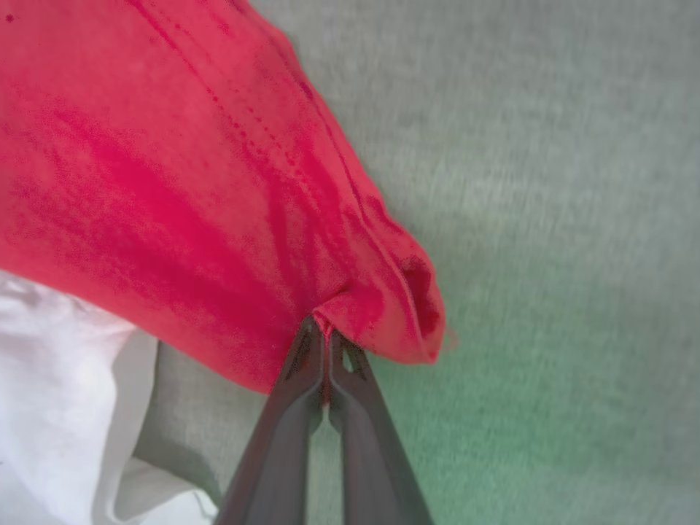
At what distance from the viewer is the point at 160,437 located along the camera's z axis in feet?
0.37

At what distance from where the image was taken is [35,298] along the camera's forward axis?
100mm

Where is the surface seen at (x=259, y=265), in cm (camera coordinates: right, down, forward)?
(-2.6, 0.1, 10.1)

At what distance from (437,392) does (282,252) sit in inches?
2.40

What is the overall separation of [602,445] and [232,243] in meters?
0.12

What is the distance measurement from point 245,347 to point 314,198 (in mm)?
47

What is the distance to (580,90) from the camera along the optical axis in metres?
0.10

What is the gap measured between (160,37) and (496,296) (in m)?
0.12

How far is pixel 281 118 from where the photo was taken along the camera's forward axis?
0.327ft

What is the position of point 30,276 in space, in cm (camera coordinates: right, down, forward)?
(-9.7, 0.4, 10.0)

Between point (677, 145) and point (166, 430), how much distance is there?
17.2 centimetres

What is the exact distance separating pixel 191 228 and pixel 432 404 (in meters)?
0.09

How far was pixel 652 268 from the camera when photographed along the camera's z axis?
10.0cm

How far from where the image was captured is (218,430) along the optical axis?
0.11 m

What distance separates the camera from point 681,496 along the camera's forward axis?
10.4cm

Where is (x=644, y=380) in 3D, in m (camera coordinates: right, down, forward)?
(0.083, 0.033, 0.102)

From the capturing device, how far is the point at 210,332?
0.336 feet

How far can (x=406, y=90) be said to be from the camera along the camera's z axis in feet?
0.33
